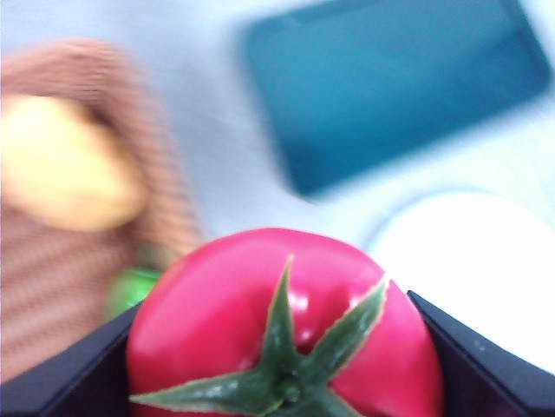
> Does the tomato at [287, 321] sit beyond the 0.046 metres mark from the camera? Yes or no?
Yes.
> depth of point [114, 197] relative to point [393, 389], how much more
Close to 0.163 metres.
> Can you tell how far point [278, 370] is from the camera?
Its depth is about 0.078 metres.
